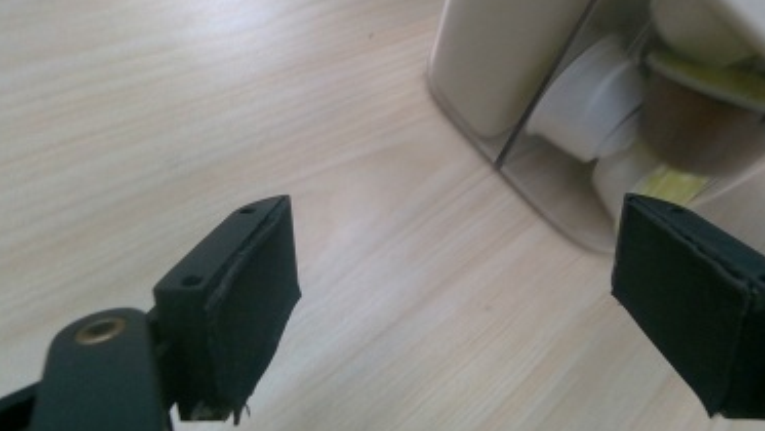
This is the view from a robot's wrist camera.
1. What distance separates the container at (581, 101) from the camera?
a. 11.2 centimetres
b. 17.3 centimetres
b
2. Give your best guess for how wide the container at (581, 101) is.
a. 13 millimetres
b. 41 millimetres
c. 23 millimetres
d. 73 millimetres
b
